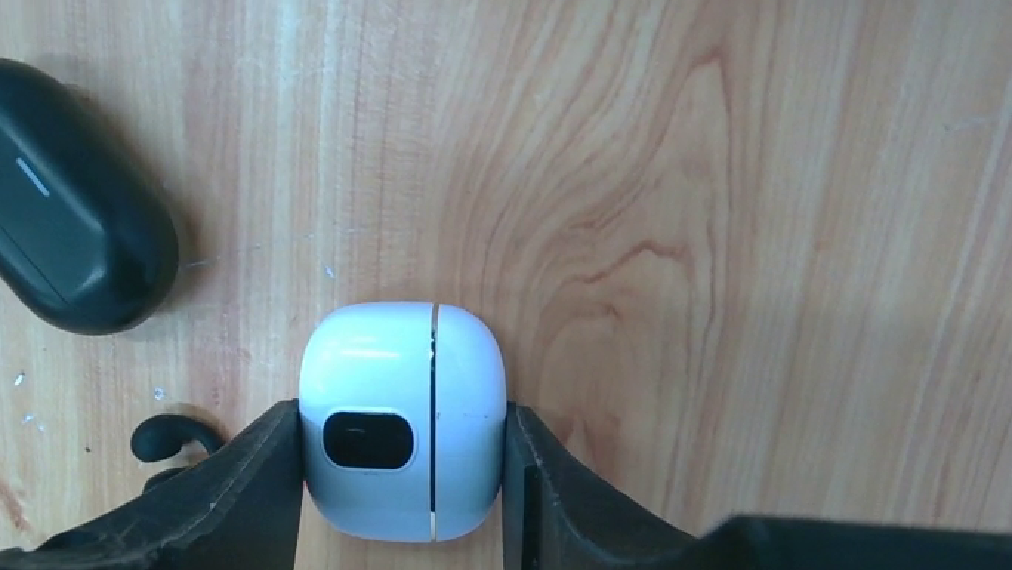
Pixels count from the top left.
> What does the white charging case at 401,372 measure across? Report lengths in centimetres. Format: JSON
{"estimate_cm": 4.2}
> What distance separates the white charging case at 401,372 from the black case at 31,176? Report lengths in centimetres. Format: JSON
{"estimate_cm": 8.8}
